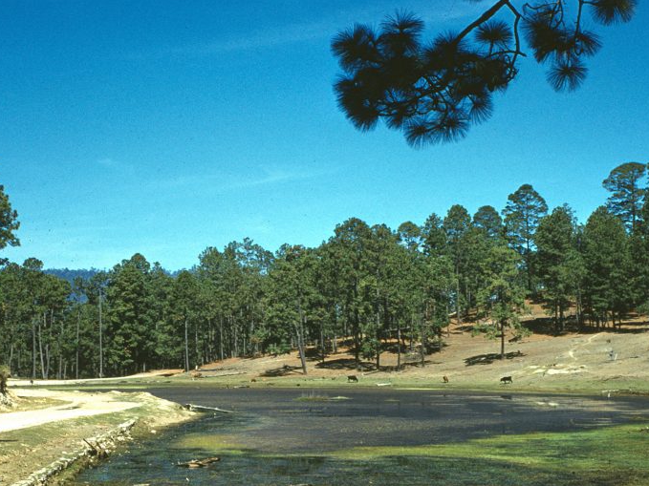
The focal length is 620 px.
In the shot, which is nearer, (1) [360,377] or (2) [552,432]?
(2) [552,432]

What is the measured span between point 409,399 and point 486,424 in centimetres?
1744

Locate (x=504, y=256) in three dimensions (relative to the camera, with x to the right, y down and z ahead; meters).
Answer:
(20.46, 1.54, 69.51)

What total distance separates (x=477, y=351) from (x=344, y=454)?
60230mm

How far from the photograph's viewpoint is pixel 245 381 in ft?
237

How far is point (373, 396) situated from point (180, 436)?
2442 centimetres

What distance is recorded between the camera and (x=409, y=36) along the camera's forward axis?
360 inches

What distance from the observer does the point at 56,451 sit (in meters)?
18.4

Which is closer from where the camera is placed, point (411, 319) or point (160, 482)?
point (160, 482)

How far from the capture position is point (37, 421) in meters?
23.0

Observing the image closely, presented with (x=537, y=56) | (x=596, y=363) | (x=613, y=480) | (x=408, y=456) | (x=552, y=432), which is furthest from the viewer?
(x=596, y=363)

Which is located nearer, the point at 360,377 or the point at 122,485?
the point at 122,485

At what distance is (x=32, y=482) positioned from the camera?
14.2m

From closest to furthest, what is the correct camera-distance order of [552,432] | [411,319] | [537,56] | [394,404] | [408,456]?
[537,56]
[408,456]
[552,432]
[394,404]
[411,319]

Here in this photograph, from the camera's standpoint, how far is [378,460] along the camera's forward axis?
18.2 m

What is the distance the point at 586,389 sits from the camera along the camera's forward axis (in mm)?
46447

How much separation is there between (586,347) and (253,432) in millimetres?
51979

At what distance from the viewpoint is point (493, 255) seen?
69477 mm

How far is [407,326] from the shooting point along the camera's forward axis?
77.0 metres

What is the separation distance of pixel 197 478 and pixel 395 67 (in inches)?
456

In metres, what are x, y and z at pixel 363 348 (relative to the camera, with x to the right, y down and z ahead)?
(4.84, 12.95, 75.25)

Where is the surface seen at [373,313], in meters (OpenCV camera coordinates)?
(6.10, 8.78, 76.46)

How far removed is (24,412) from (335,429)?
13515 mm
